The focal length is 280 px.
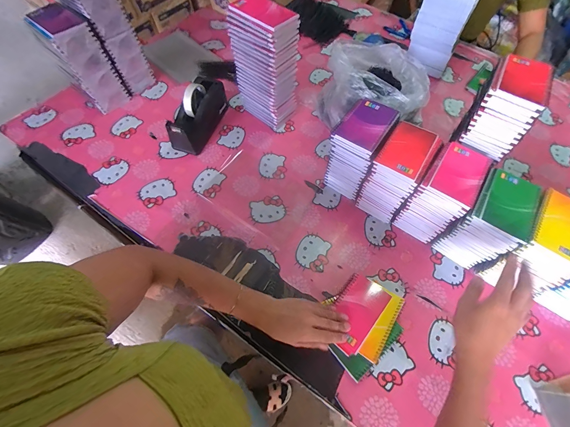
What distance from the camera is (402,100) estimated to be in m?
0.595

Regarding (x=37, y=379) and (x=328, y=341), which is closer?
(x=37, y=379)

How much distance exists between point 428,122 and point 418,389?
0.702 meters

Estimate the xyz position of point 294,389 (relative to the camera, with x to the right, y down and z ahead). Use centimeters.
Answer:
(5.0, 77.6, 129.5)

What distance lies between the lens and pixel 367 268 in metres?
0.620

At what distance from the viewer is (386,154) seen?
1.720 feet

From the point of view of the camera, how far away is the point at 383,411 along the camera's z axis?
50.6 centimetres

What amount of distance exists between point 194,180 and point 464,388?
0.671 meters

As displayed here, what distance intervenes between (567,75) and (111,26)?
2439 mm

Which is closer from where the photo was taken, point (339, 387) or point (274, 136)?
point (339, 387)

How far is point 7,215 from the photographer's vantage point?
4.664ft

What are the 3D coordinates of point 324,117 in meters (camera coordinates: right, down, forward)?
(0.117, -0.282, 0.802)

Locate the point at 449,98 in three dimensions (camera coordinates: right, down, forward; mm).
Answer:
(541, -379, 870)

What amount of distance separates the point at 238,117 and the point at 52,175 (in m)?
0.502

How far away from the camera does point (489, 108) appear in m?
0.487

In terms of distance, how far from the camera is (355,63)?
0.757 m

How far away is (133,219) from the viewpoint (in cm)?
68.8

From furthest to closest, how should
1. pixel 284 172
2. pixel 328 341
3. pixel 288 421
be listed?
pixel 288 421 > pixel 284 172 > pixel 328 341

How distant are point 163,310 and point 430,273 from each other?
50.42 inches

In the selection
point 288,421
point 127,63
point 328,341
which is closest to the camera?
point 328,341

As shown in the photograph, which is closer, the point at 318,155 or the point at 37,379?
the point at 37,379

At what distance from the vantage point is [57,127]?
860 millimetres

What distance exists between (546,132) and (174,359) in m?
1.089
